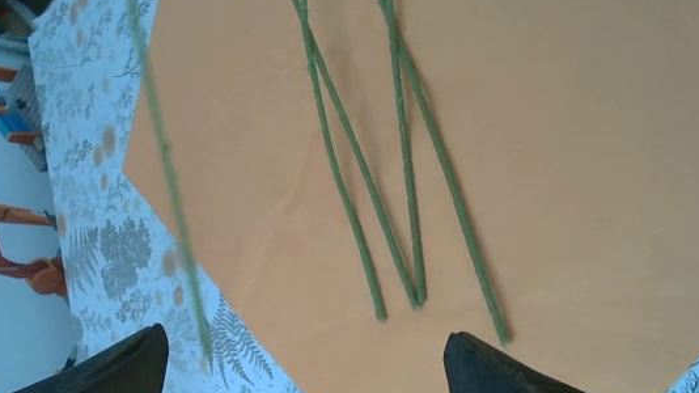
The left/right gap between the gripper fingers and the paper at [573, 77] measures 14 cm to the right.
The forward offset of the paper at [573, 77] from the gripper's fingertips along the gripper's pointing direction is 16 cm.
